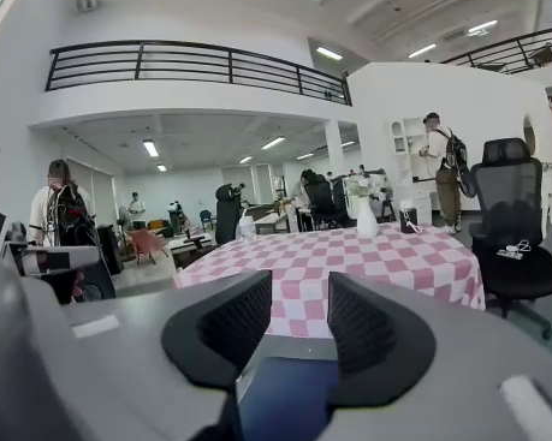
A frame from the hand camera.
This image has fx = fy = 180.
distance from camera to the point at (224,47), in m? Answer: 2.347
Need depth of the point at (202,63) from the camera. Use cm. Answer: 228.3
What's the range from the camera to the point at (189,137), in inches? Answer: 146.1
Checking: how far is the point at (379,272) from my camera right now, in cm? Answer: 53.1
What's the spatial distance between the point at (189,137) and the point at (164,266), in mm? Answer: 2834
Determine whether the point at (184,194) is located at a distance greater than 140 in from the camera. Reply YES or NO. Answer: YES.
